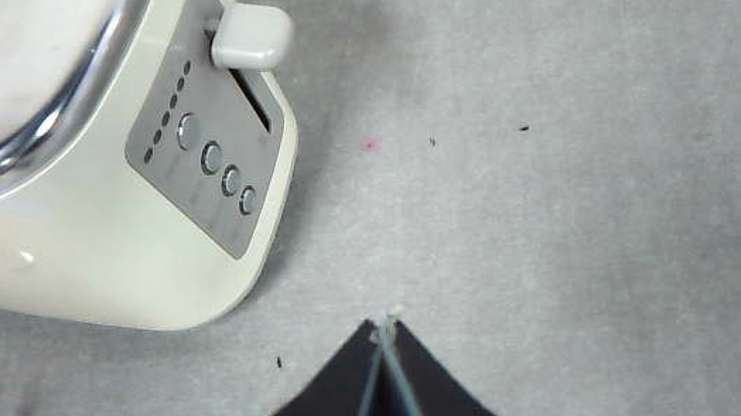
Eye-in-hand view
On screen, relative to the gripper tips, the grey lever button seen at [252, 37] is higher.
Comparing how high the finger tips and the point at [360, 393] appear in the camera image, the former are higher.
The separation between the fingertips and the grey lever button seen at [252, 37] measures 15.4 cm.
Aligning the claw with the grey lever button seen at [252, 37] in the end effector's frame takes 5.4 cm to the left and 4.5 cm up.
